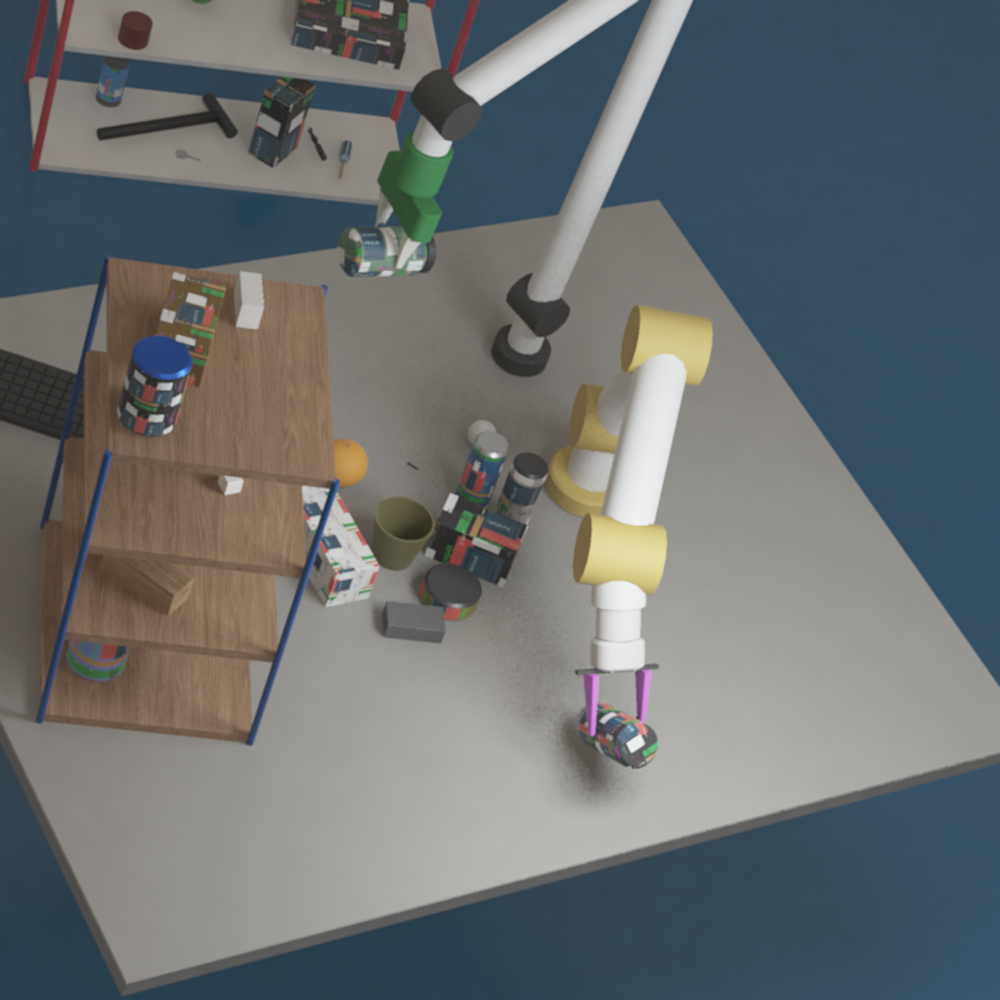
[INFO] 3D dist the jar at (619, 736) to the block at (248, 300): 79 centimeters
[INFO] the can at (483, 468) distance to camera: 478 centimeters
[INFO] the spot at (630, 868) camera depth: 553 centimeters
[INFO] 3D dist the box at (476, 539) to the spot at (630, 868): 101 centimeters
